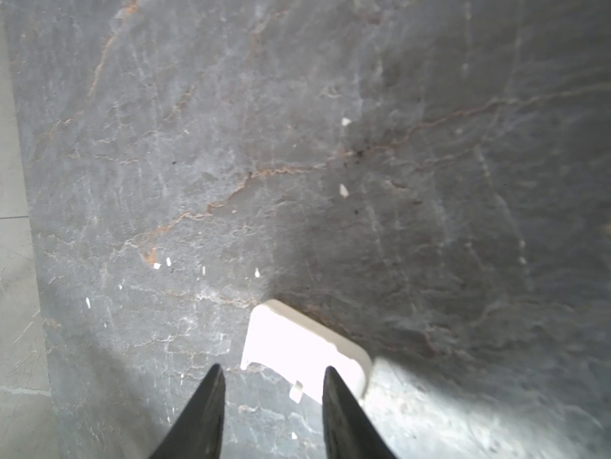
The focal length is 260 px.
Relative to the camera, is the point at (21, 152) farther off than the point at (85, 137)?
yep
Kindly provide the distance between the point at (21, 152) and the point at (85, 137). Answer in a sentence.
Measured in 3D, the distance from the point at (21, 152) to the point at (85, 137) is 0.169 metres.
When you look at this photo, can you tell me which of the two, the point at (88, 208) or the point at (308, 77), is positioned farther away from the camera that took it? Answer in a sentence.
Between the point at (88, 208) and the point at (308, 77), the one lying at greater depth is the point at (88, 208).
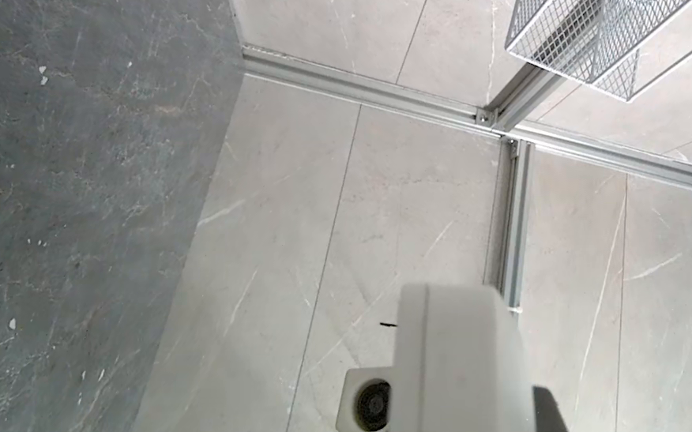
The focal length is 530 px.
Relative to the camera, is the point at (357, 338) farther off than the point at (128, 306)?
yep
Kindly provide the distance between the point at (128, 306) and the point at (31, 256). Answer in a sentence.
Measured in 3D, the distance from the point at (128, 306) to the point at (31, 256) is 0.226 metres.
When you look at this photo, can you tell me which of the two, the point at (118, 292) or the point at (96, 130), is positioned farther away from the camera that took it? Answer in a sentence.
Between the point at (118, 292) and the point at (96, 130), the one lying at greater depth is the point at (118, 292).
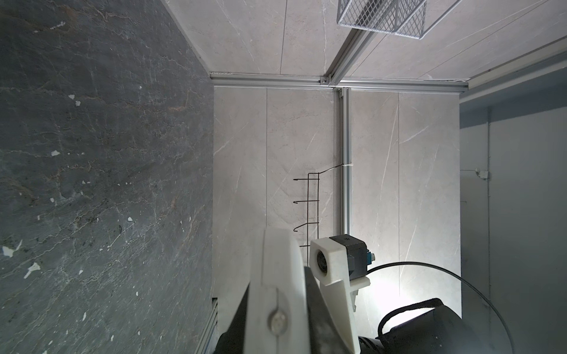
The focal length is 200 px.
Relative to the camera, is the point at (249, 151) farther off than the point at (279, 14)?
yep
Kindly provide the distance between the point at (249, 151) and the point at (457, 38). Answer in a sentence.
Measured in 3D, the distance from the point at (249, 151) to the point at (457, 38) is 0.666 metres.
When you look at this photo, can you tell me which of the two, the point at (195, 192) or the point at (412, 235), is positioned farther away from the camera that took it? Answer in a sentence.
Between the point at (195, 192) and the point at (412, 235), the one lying at greater depth is the point at (412, 235).
